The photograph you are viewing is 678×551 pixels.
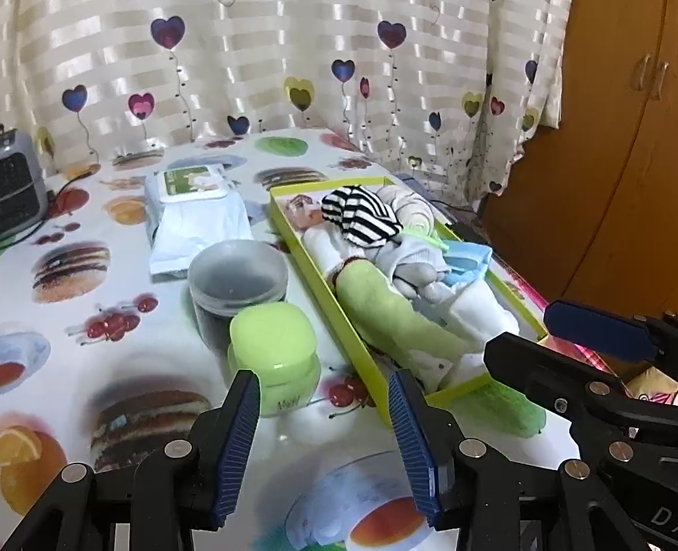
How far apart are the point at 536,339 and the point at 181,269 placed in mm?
305

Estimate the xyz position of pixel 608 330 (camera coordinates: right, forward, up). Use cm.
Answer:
(12.0, 12.7, -2.3)

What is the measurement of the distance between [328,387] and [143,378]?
136 mm

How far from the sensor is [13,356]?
0.212 meters

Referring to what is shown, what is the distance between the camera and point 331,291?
275 millimetres

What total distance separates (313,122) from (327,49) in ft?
0.533

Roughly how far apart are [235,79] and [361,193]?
1.479ft

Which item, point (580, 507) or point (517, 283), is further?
point (517, 283)

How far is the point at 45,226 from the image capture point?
0.356 metres

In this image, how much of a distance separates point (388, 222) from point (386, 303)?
0.079m

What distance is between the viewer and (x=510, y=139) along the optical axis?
2.820 ft

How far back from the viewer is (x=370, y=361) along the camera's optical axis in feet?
0.758

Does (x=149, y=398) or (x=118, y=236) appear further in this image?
(x=118, y=236)

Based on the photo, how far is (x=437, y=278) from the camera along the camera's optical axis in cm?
27.9

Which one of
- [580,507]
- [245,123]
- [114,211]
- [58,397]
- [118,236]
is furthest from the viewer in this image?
[245,123]

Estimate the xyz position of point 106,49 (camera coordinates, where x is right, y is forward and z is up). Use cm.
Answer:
(-37.9, 42.3, 38.2)

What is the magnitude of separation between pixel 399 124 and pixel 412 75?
5.17 inches

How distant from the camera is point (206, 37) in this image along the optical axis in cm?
50.6

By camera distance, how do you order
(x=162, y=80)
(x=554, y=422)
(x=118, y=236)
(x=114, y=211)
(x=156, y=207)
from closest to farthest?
(x=554, y=422)
(x=156, y=207)
(x=118, y=236)
(x=114, y=211)
(x=162, y=80)

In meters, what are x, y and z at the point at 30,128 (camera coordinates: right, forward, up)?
(-0.530, 0.419, 0.263)

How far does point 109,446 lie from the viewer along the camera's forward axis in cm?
18.3

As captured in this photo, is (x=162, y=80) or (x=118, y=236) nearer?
(x=118, y=236)

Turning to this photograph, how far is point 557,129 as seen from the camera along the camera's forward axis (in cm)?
81.8
